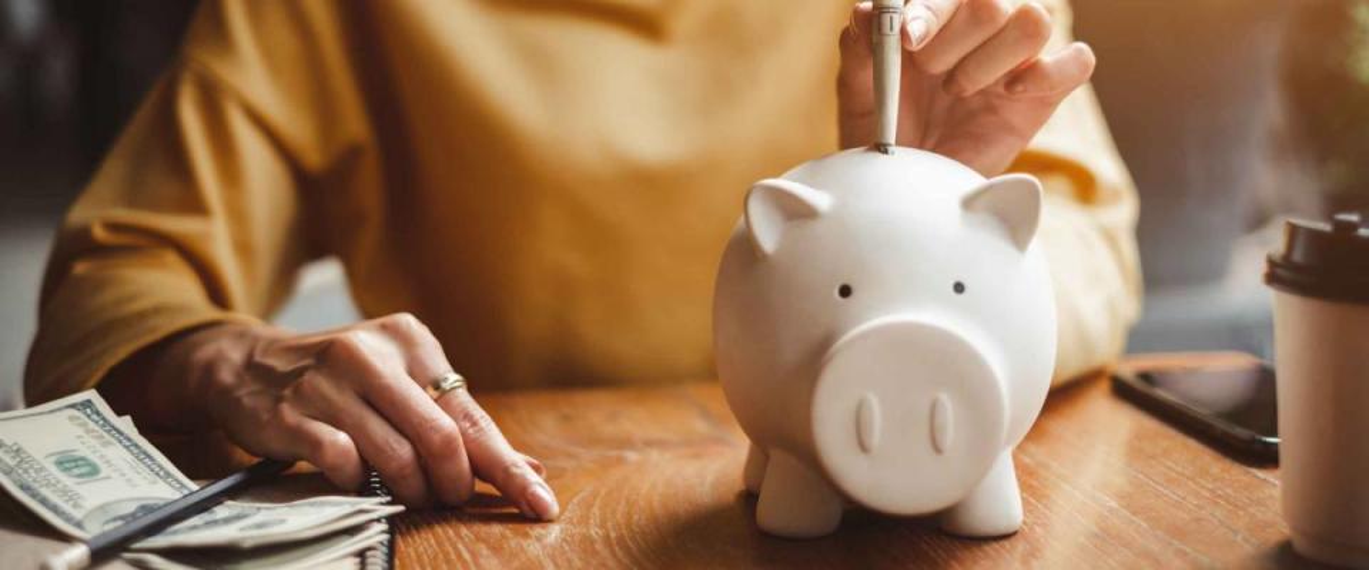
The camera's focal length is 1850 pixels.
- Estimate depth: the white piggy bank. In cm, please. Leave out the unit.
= 68.5
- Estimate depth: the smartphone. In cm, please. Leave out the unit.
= 94.7
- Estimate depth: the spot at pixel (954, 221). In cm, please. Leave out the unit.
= 70.9
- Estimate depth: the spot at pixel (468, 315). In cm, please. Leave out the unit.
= 122.5
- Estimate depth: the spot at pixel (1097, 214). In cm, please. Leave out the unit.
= 114.4
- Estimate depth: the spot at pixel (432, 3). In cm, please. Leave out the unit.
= 114.4
